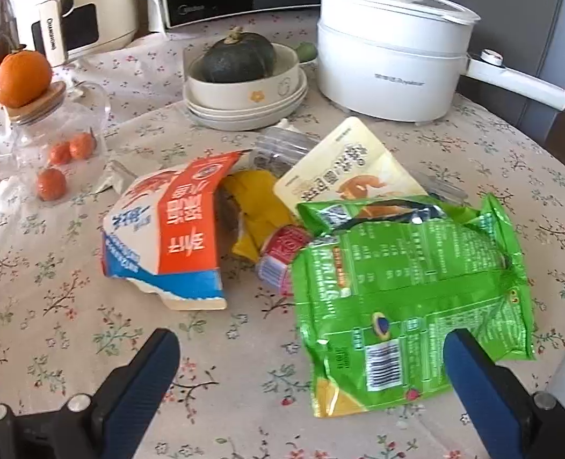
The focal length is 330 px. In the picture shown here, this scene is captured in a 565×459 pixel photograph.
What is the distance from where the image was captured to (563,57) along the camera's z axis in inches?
14.58

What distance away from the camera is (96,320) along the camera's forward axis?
9.62 inches

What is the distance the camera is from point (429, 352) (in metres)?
0.19

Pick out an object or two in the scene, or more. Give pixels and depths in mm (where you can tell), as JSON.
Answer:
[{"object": "orange", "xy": [23, 78]}, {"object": "green snack bag", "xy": [410, 290], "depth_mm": 200}, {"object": "clear plastic bottle", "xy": [282, 145]}, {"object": "beige pouch", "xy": [352, 171], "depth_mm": 261}, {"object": "white electric pot", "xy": [389, 59], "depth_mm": 351}, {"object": "dark squash", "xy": [238, 64], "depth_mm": 367}]

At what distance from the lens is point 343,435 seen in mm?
185

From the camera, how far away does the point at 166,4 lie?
0.38 m

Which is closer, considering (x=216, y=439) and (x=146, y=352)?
(x=146, y=352)

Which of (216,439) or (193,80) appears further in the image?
(193,80)

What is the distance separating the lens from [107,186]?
35.0cm

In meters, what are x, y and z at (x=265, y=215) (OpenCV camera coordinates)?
(-0.015, -0.013, 0.289)

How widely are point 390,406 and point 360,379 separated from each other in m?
0.03

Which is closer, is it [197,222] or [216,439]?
[216,439]

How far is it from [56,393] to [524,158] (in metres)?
0.63

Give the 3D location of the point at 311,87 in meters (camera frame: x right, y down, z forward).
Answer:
(0.044, -0.229, 0.497)

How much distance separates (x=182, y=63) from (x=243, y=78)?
7.58 inches

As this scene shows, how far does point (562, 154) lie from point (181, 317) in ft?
2.86

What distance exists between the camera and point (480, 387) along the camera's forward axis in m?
0.07

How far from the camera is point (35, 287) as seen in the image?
10.43 inches
